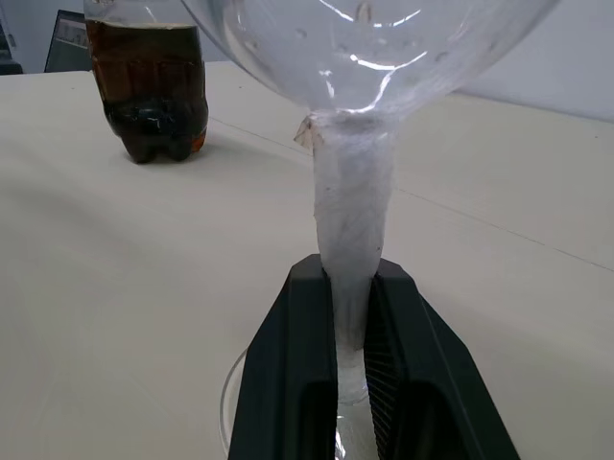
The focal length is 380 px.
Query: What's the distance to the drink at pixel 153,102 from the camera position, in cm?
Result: I'd estimate 23.8 centimetres.
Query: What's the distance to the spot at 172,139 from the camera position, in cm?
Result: I'd estimate 25.3 centimetres.
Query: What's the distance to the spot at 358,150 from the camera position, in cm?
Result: I'd estimate 6.5 centimetres.
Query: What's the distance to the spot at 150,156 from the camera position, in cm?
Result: I'd estimate 26.4 centimetres.
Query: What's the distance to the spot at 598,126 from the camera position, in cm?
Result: I'd estimate 42.7 centimetres.
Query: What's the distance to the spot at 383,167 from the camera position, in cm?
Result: I'd estimate 6.6 centimetres.
